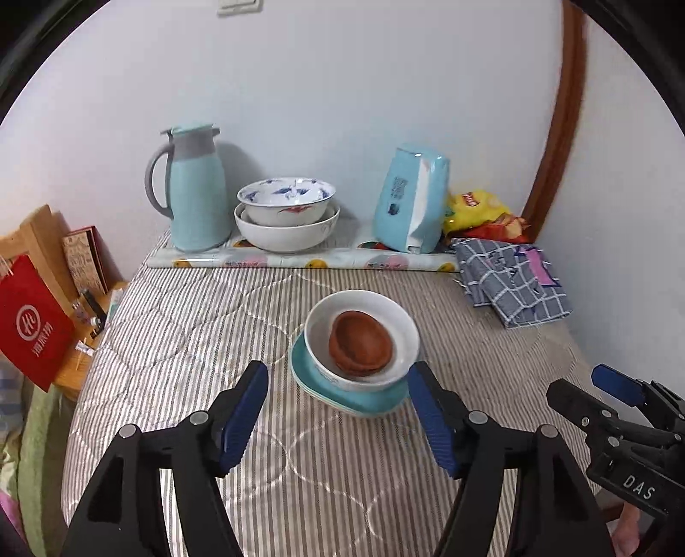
What's the grasp width for the brown wooden bowl located at x=360, y=345? Tell me briefly.
The brown wooden bowl located at x=360, y=345: about 7.0 cm.
Could you estimate how far the teal plate is from the camera? Tell me briefly.
Depth: 25.8 cm.
Which one is closer to the lens, the patterned bowl located at x=281, y=198 or the larger white bowl located at x=272, y=238, in this image? Answer in a sentence.
The larger white bowl is nearer the lens.
Which is nearer to us in this shot, the brown wooden bowl located at x=360, y=345 or the blue kettle located at x=198, y=209? Answer in a sentence.
The brown wooden bowl is closest.
